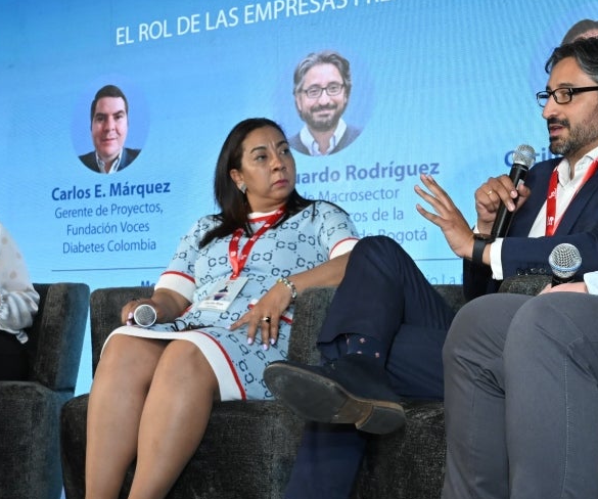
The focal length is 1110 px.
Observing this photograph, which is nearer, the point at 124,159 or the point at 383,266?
the point at 383,266

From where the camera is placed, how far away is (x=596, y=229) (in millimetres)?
2315

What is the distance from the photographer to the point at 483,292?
265cm

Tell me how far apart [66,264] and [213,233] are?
2836 mm

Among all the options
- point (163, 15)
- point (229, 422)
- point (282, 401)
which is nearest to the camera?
point (282, 401)

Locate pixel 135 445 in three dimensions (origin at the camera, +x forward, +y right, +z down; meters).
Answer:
(2.66, -0.39, 0.47)

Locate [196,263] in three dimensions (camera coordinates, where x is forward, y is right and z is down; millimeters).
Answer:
(3115, -282, 39)

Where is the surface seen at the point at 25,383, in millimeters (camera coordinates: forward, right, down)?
(3278, -793, 392)

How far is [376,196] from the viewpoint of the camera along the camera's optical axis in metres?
4.64

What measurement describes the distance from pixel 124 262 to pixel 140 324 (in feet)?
9.21

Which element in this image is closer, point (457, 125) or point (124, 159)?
point (457, 125)

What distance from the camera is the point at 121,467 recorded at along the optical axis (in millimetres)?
2617

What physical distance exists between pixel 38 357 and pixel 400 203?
1746 millimetres

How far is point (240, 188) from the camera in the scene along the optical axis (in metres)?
3.15

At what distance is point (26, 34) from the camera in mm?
6121

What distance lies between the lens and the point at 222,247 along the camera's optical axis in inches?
121

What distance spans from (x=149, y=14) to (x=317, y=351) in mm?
3496

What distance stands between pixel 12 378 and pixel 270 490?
1090mm

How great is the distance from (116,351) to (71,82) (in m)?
3.49

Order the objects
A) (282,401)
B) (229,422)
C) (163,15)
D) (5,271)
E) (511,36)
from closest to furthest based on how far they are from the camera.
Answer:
1. (282,401)
2. (229,422)
3. (5,271)
4. (511,36)
5. (163,15)

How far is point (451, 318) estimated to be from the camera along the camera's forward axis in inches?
96.4

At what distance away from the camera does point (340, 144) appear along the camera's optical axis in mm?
4811

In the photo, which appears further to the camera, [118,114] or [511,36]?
[118,114]
